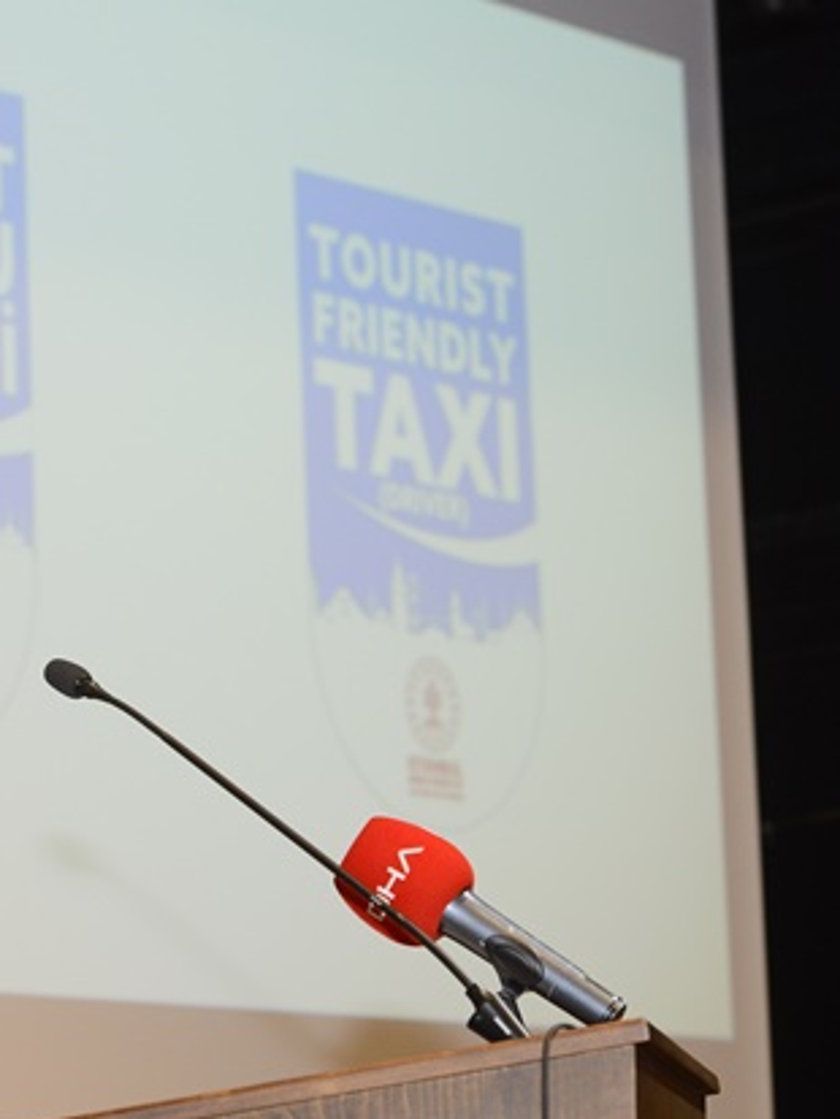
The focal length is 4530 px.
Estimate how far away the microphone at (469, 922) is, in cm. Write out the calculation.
Edge pixels: (350, 848), (622, 1017)
Real span parallel to the image plane ≈ 26.6 cm
Span in pixels = √((622 − 350)² + (1017 − 848)²) = 320 px
Depth = focal length × real span ÷ span in pixels = 4530 × 26.6 ÷ 320 = 376.6 cm
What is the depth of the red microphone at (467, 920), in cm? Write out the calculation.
Edge pixels: (340, 863), (625, 1006)
Real span parallel to the image plane ≈ 26.4 cm
Span in pixels = √((625 − 340)² + (1006 − 863)²) = 319 px
Depth = focal length × real span ÷ span in pixels = 4530 × 26.4 ÷ 319 = 374.9 cm
